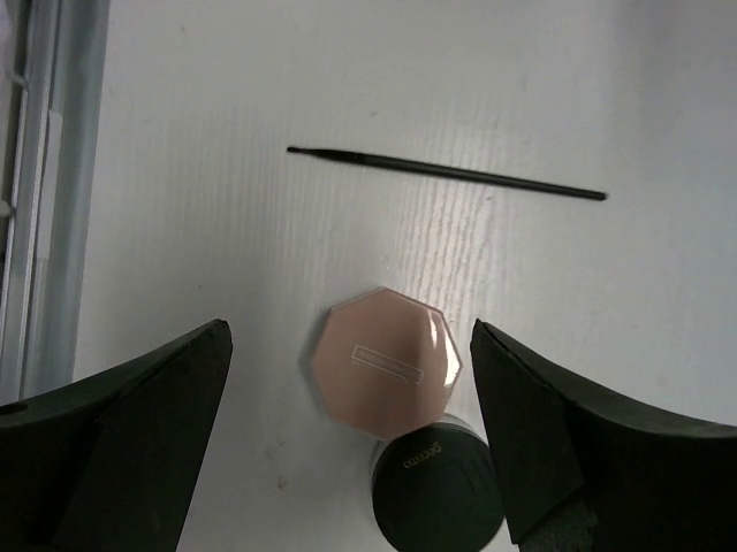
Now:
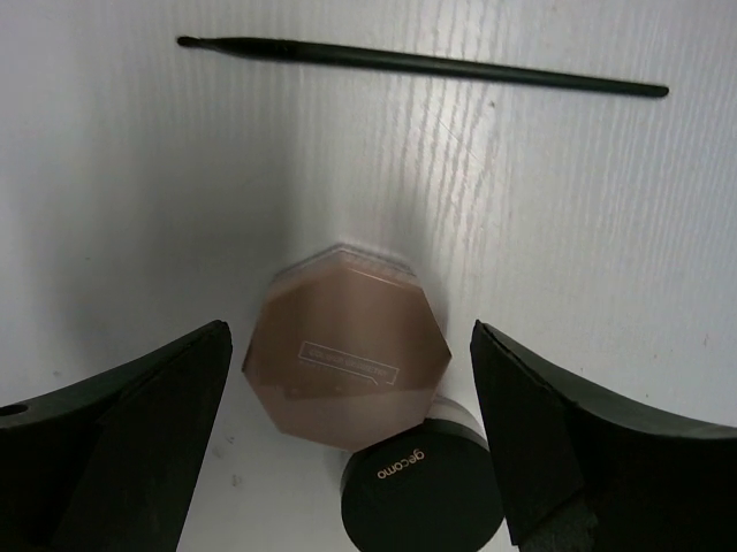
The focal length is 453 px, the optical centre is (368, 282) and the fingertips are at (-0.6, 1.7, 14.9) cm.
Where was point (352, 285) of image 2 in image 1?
[393, 305]
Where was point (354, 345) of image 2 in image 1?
[392, 351]
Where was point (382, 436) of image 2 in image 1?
[410, 428]
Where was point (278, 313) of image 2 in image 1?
[338, 325]
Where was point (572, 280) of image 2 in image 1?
[551, 324]
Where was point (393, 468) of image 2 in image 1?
[416, 459]
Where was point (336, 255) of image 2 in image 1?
[380, 291]
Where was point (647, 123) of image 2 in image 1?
[595, 216]
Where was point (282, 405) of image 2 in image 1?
[336, 396]
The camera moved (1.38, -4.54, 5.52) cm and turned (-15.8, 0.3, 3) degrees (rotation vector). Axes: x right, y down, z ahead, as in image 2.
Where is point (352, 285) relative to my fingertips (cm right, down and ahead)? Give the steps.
Match in image 1: (393, 305)
Lens distortion: small
Without the rotation = (393, 305) rotated by (15.8, -0.3, -3) degrees = (389, 177)
Parallax in y = 177 - 285 = -108 px
Pixels from centre = 177 - 282 = -105 px
Depth = (focal length * move down - pixels from centre * move ahead) / parallax = (453 * (-4.54) - (-105) * 5.52) / (-108) = (-2056.62 - (-579.6)) / (-108) = -1477.02 / (-108) = 13.7 cm
Right of the camera = (x - centre x) * depth / focal length = (352 - 368) * 13.7 / 453 = -0.5 cm
Down from the camera = (y - centre y) * depth / focal length = (285 - 282) * 13.7 / 453 = 0.1 cm
Offset = (right, down, depth) - fingertips = (-0.5, 0.1, 13.7) - (-0.6, 1.7, 14.9) = (0.1, -1.6, -1.2) cm
Is that point where the fingertips would close? no
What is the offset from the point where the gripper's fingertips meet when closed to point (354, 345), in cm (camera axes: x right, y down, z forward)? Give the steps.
Match in image 1: (392, 351)
Lens distortion: small
Without the rotation = (392, 351) rotated by (15.8, -0.3, -3) degrees = (390, 224)
Parallax in y = 224 - 345 = -121 px
Pixels from centre = 224 - 282 = -58 px
Depth = (focal length * move down - pixels from centre * move ahead) / parallax = (453 * (-4.54) - (-58) * 5.52) / (-121) = (-2056.62 - (-320.16)) / (-121) = -1736.46 / (-121) = 14.4 cm
Right of the camera = (x - centre x) * depth / focal length = (354 - 368) * 14.4 / 453 = -0.4 cm
Down from the camera = (y - centre y) * depth / focal length = (345 - 282) * 14.4 / 453 = 2.0 cm
Offset = (right, down, depth) - fingertips = (-0.4, 2.0, 14.4) - (-0.6, 1.7, 14.9) = (0.2, 0.3, -0.5) cm
Is that point where the fingertips would close? yes
